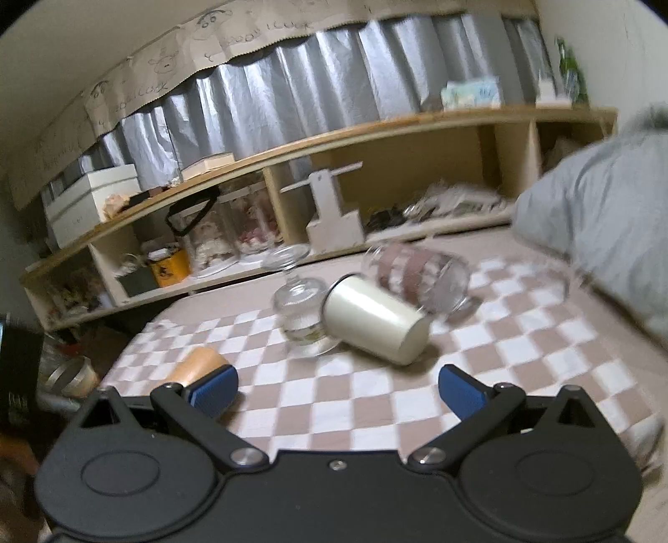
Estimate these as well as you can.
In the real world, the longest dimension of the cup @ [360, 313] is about 12.3 cm.
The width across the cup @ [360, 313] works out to 6.8 cm.
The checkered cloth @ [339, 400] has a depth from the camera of 30.4 cm.
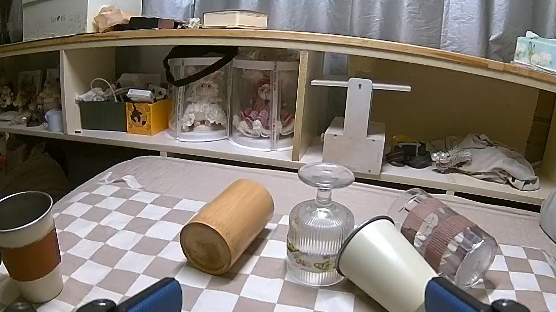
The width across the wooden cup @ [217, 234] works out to 6.8 cm.
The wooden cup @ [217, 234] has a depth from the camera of 39.4 cm.
